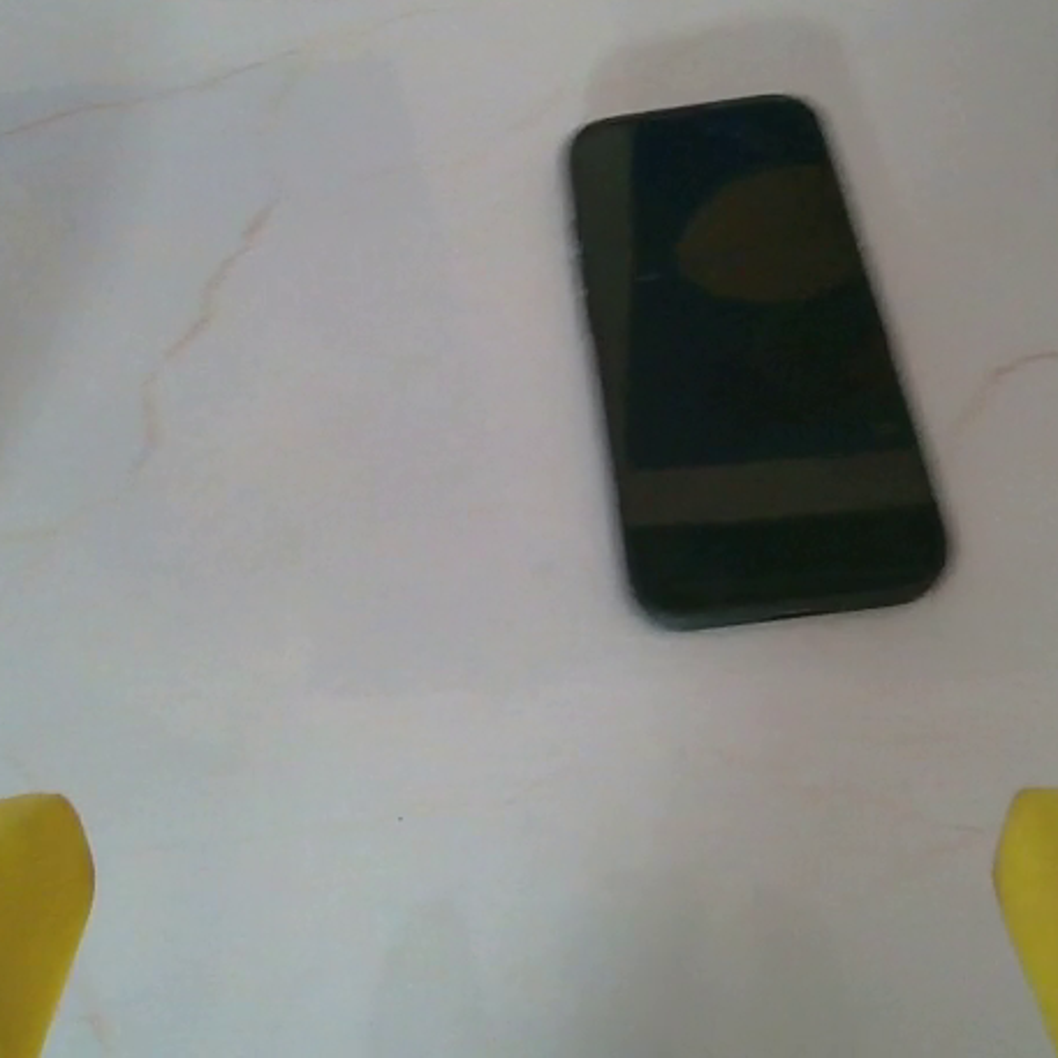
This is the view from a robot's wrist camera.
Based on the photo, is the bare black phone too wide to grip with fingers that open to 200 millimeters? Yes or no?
No.
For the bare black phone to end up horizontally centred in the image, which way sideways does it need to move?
Left.
